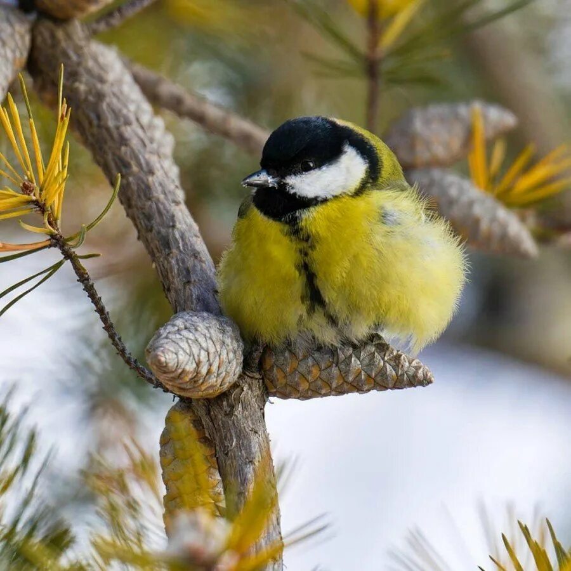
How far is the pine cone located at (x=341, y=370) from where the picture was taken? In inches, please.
I'd estimate 15.6 in.
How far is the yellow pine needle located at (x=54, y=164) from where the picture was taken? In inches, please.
I'd estimate 13.5 in.
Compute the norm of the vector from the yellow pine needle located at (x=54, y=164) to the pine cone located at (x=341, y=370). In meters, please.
Around 0.111 m.
